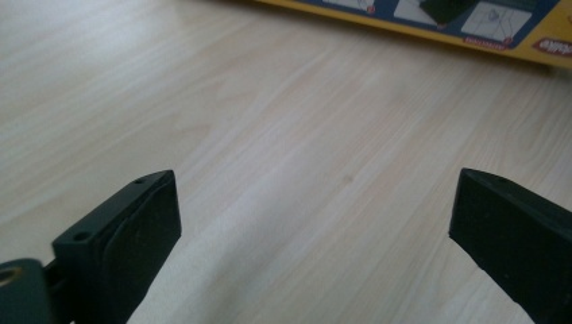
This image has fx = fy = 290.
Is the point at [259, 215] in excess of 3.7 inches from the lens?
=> Yes.
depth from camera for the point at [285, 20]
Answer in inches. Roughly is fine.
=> 9
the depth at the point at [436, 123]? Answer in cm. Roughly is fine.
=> 21
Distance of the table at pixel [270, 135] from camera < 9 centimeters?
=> No.
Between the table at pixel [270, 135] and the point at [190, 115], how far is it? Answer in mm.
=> 53
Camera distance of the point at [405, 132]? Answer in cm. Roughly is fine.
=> 20
